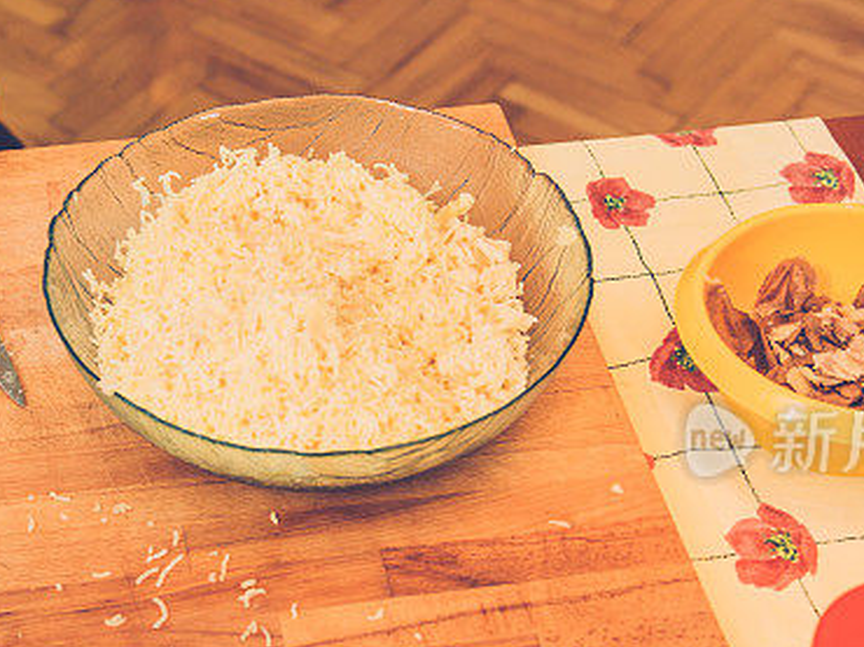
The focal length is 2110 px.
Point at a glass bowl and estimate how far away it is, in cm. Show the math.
Location: (370, 145)
Endpoints: (47, 258), (589, 258)
Size in the image = 589 − 47 = 542 px
Real size ≈ 31.3 cm
Depth = focal length × real size / size in the image = 2110 × 31.3 / 542 = 121.9 cm
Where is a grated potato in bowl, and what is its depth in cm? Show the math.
Location: (311, 304)
Endpoints: (92, 290), (531, 323)
Size in the image = √((531 − 92)² + (323 − 290)²) = 440 px
Real size ≈ 23.8 cm
Depth = focal length × real size / size in the image = 2110 × 23.8 / 440 = 114.1 cm
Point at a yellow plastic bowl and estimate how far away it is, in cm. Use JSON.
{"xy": [841, 272], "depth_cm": 119.3}
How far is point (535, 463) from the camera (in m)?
1.14
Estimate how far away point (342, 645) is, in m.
1.06
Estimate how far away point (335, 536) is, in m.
1.11
